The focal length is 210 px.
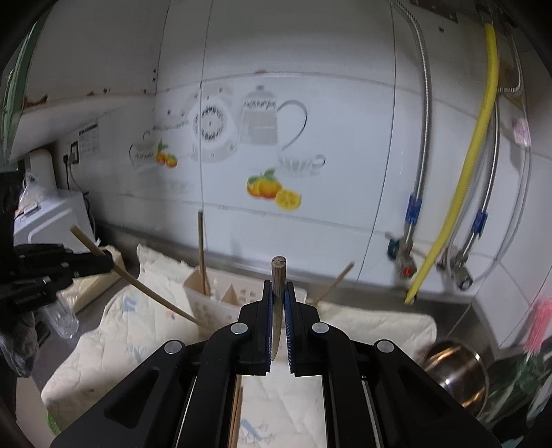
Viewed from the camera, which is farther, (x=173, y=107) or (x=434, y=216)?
(x=173, y=107)

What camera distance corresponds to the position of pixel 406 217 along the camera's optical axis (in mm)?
287

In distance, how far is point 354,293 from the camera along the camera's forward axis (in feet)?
1.248

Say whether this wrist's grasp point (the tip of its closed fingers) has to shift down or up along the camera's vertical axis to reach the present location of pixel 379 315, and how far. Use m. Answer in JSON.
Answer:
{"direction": "down", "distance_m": 0.129}

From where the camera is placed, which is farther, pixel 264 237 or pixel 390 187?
pixel 264 237

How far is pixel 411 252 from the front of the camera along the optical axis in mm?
334

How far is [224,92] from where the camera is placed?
0.300 m

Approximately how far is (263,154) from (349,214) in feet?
0.576

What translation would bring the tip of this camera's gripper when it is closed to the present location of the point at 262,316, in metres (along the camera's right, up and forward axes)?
(-0.007, 0.001, -0.041)

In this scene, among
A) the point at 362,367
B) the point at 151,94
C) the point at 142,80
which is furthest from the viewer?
the point at 151,94

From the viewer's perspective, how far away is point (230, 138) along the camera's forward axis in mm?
338

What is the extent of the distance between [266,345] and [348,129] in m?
0.311

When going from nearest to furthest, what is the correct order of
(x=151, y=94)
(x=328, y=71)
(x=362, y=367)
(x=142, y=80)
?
1. (x=362, y=367)
2. (x=328, y=71)
3. (x=142, y=80)
4. (x=151, y=94)

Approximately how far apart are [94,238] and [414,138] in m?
0.860

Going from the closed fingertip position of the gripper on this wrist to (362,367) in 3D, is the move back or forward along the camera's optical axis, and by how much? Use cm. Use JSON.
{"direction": "back", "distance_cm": 6.6}

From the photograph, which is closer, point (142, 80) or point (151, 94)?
point (142, 80)

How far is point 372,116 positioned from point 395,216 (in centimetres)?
16.8

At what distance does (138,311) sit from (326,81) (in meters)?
0.593

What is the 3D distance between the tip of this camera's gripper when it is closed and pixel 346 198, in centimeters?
25.1

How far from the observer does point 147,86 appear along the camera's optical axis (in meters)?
0.296

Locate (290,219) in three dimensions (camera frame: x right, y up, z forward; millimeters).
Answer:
(26, 27, 377)

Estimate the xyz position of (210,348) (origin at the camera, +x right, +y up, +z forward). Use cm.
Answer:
(-2.4, -4.1, 6.7)

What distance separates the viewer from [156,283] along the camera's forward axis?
475 mm

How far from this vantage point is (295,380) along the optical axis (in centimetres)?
30.9

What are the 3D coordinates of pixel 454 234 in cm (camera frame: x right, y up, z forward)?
(30.7, 0.0, 26.7)

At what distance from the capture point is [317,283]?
0.392 metres

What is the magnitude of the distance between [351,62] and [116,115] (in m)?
0.548
